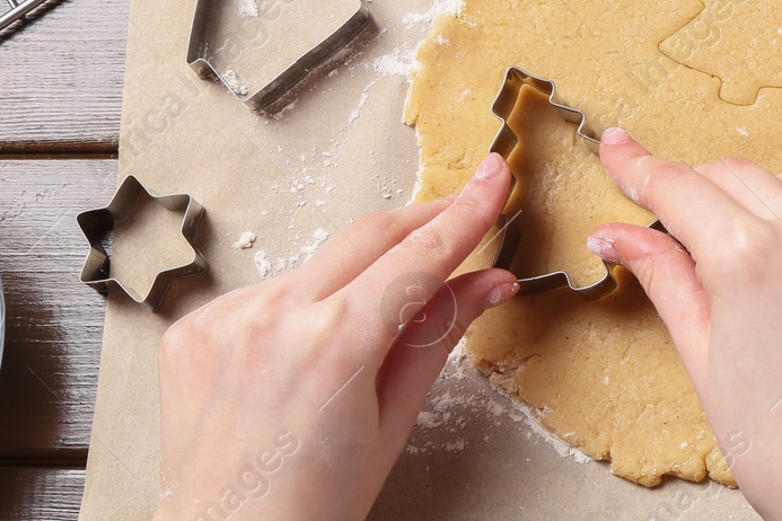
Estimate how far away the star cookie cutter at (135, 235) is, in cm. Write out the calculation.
Edge pixels: (132, 174), (132, 300)
True size across the view ≈ 3.9 cm
Size in pixels = 300 - 174 = 126 px
Focal length ≈ 1890 px
Depth = focal length × true size / size in pixels = 1890 × 3.9 / 126 = 58.5 cm
